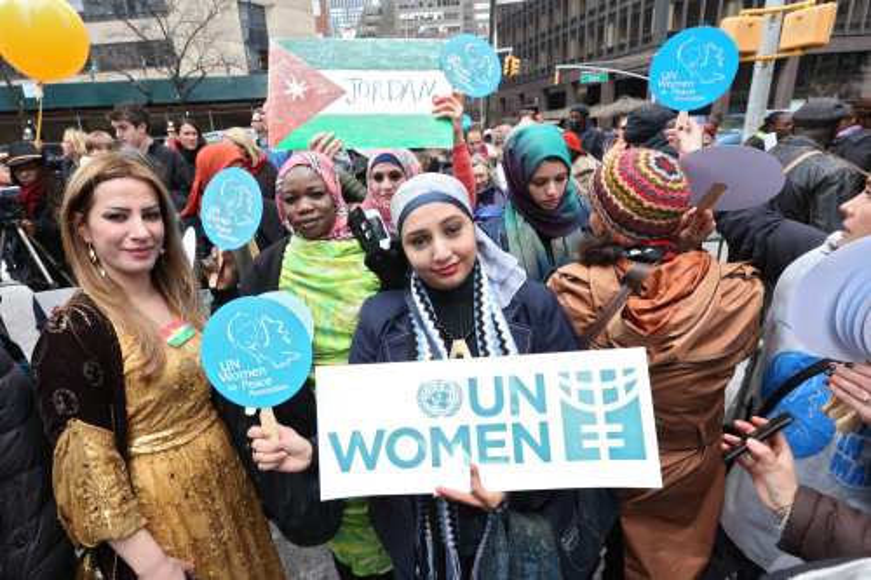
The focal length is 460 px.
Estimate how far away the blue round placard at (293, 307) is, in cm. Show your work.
Edge pixels: (262, 293), (313, 338)
Physical size ~ 23.4 cm
Size in the image = sqrt((313 - 262)**2 + (338 - 293)**2) = 68 px
Distance = focal length * physical size / size in the image = 460 * 23.4 / 68 = 158.3 cm
